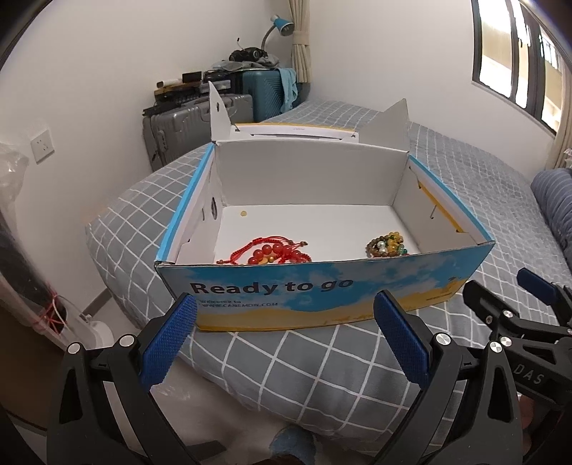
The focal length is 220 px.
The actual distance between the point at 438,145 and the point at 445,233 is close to 86.9 cm.
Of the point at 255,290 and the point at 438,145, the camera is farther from the point at 438,145.
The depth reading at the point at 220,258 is 29.0 cm.
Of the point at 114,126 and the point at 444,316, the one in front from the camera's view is the point at 444,316.
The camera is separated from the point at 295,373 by 19.1 cm.
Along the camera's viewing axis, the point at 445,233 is 25.3 cm out.
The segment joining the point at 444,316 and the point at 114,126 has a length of 107.5 cm.
